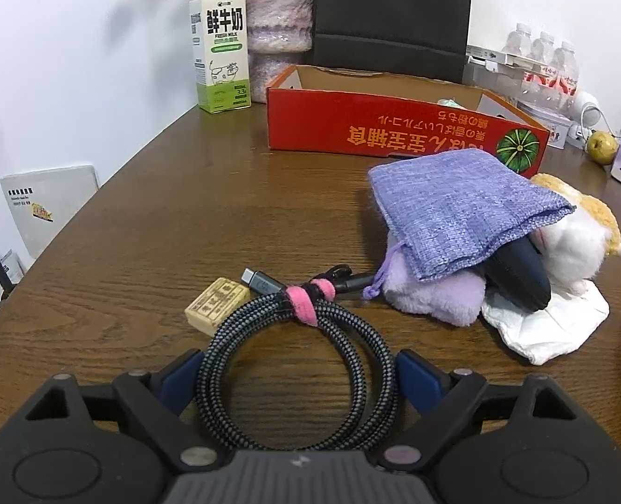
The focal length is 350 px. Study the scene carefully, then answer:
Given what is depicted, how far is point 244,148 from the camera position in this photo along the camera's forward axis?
38.4cm

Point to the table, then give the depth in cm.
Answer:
(163,220), 26.2 cm

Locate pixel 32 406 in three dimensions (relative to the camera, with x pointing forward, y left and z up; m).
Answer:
(0.061, 0.071, -0.039)

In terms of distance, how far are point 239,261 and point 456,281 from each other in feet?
0.436

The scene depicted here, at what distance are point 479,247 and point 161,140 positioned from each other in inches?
16.23

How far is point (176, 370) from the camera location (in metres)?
0.116

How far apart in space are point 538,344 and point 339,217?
0.557 feet

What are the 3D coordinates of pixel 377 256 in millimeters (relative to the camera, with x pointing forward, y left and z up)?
(232, -45, -3)

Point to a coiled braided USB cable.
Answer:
(299, 369)

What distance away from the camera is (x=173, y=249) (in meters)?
0.232

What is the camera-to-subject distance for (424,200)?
19.1 cm

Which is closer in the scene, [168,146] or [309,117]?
[309,117]

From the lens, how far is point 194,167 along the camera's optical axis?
0.342 m

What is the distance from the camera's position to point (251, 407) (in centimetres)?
14.3

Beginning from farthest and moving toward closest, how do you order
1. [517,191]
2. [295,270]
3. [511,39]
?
[511,39] → [295,270] → [517,191]

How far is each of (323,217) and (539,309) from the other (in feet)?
0.554

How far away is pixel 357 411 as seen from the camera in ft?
0.432

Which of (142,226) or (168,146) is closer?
(142,226)

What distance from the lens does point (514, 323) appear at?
0.557 feet
